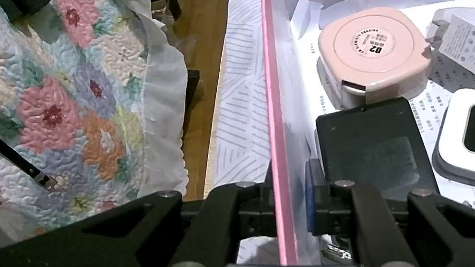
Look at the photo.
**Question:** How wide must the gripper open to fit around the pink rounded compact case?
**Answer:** 7.5 centimeters.

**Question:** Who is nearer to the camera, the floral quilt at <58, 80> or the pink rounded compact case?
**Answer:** The pink rounded compact case.

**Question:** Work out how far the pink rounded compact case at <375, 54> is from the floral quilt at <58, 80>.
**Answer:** 67.4 centimeters.

